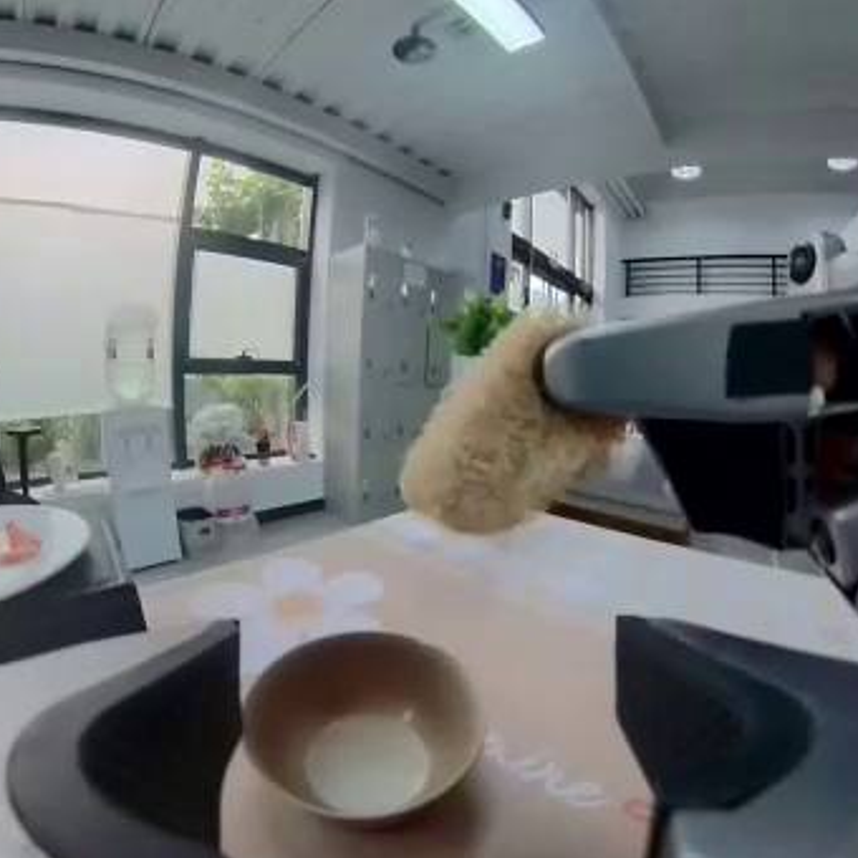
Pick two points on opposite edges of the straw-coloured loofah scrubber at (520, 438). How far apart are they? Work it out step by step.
Real span ≈ 5.1 cm
Edge pixels: (462, 380), (567, 485)
Apparent span = √((567 − 462)² + (485 − 380)²) = 148 px
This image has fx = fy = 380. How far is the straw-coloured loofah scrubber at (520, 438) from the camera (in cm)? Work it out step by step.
Depth = focal length × real span ÷ apparent span = 380 × 5.1 ÷ 148 = 13.1 cm
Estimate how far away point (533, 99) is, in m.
1.97
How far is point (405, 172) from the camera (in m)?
2.77
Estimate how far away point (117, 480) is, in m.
1.51
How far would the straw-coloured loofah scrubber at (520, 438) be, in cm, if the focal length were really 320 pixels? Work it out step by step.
Depth = focal length × real span ÷ apparent span = 320 × 5.1 ÷ 148 = 11.0 cm
